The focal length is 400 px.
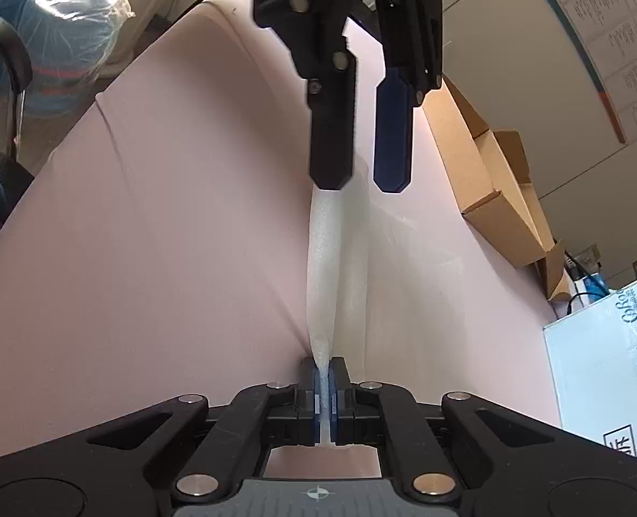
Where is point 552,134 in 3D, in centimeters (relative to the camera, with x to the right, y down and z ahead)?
(116.9, -63.2, 170.2)

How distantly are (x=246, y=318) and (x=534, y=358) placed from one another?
38.1 cm

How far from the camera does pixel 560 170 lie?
1.862 metres

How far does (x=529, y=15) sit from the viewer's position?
1269 mm

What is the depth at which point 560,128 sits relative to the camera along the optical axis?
5.485 feet

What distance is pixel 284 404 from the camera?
10.2cm

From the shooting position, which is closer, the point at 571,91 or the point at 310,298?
the point at 310,298

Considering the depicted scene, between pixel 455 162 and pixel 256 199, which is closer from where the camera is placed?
pixel 256 199

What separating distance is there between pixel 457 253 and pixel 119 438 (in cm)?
33.1

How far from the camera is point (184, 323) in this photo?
134 millimetres

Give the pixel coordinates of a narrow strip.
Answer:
(327,268)

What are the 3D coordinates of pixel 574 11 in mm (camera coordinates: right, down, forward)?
(1083, -1057, 1199)

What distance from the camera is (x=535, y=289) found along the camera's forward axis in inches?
21.35

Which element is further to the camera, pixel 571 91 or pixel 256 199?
pixel 571 91

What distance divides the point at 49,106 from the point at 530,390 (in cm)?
116.5

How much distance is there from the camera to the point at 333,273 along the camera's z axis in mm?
179

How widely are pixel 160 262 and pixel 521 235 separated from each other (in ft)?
1.411

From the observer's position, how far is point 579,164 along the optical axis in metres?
1.816
